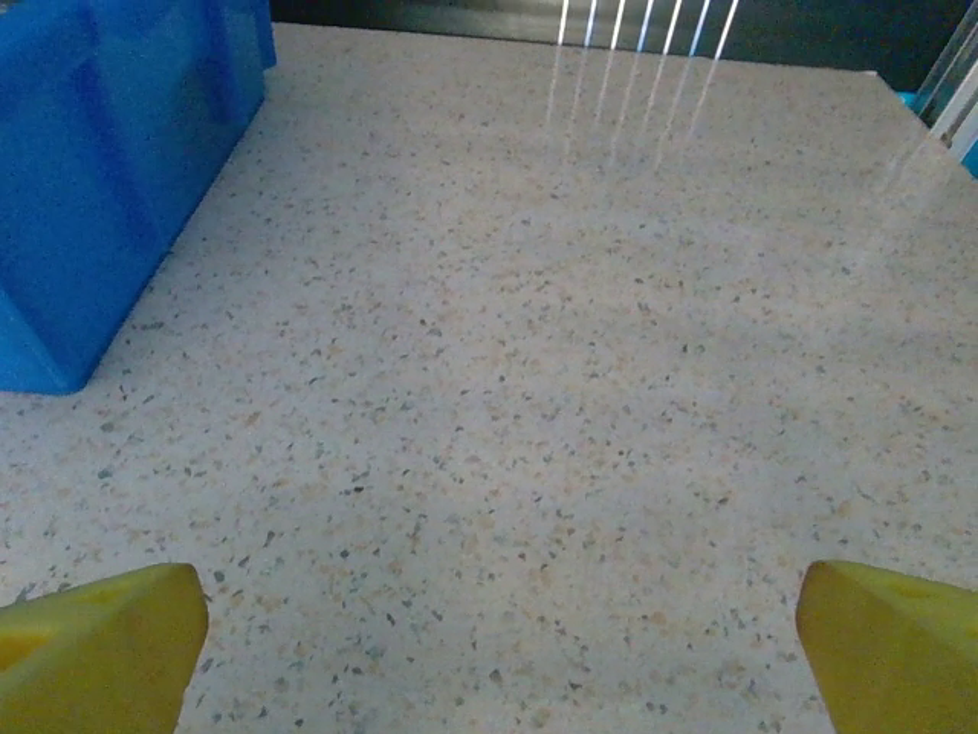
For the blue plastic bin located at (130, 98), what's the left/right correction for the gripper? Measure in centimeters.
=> left by 11.8
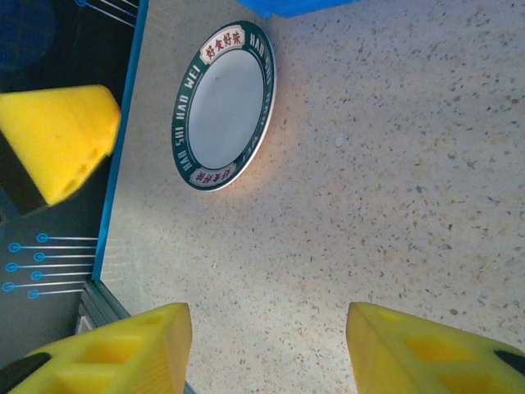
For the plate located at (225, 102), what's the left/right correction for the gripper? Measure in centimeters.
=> left by 4.6
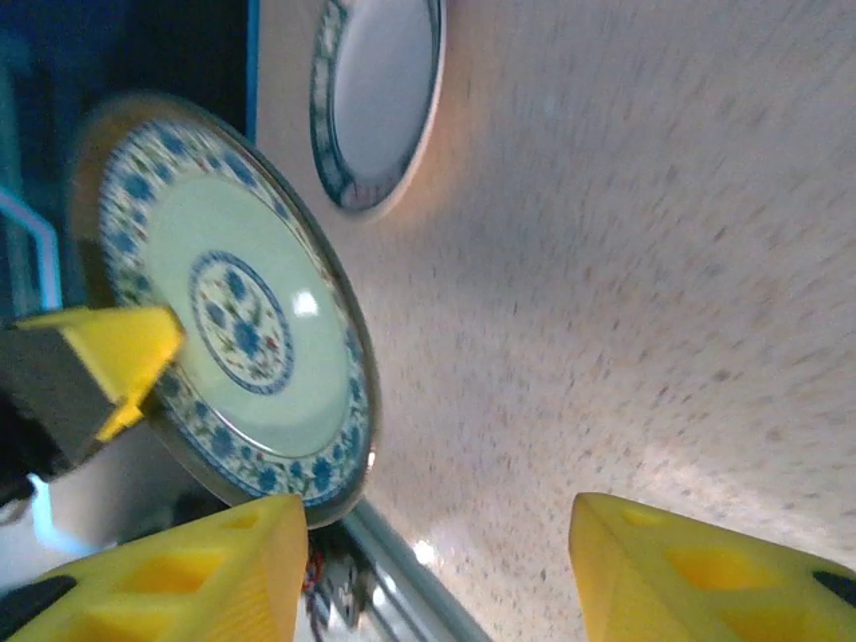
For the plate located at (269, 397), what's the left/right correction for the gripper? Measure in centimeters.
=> left by 6.1
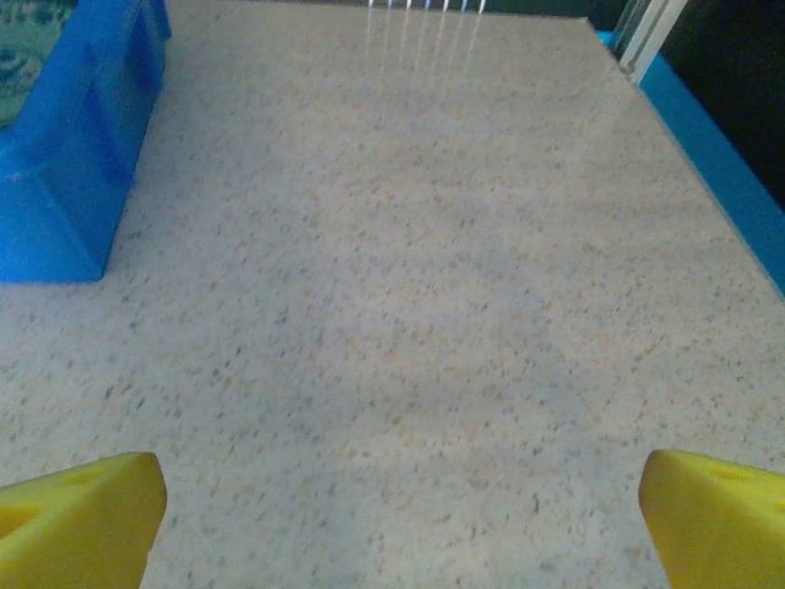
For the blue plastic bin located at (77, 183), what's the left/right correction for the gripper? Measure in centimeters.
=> left by 14.5
